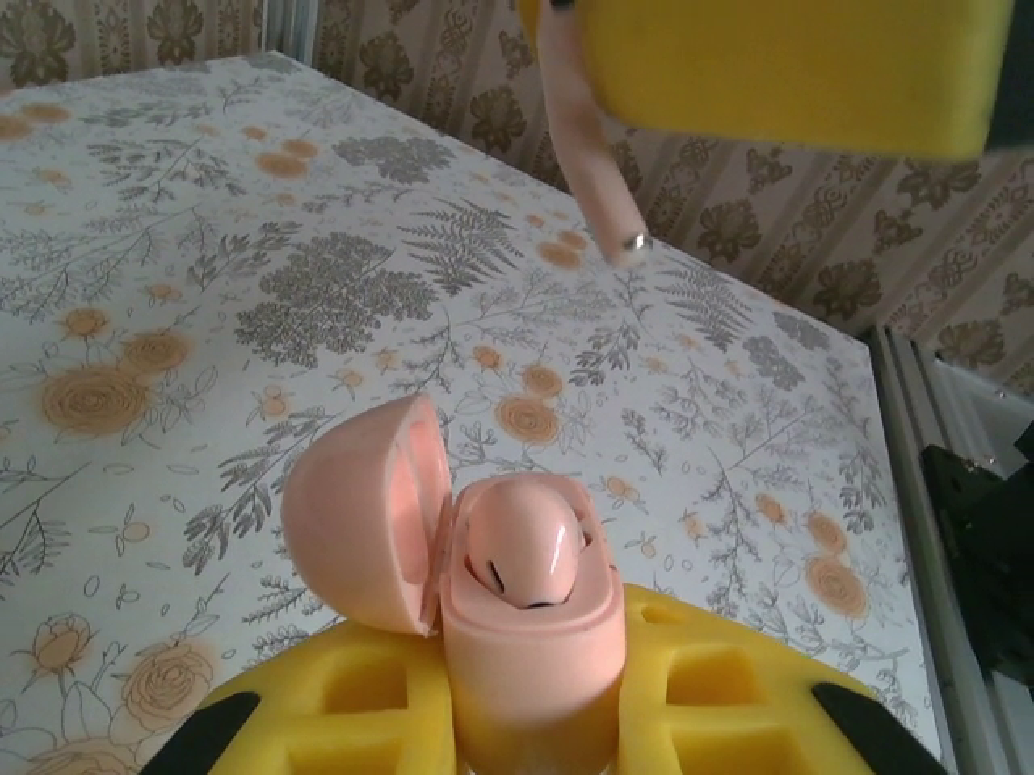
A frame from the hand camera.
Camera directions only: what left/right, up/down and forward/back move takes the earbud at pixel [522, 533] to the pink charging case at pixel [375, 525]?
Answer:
1.4 cm left, 0.2 cm up, 0.5 cm back
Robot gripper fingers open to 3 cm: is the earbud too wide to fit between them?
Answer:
no
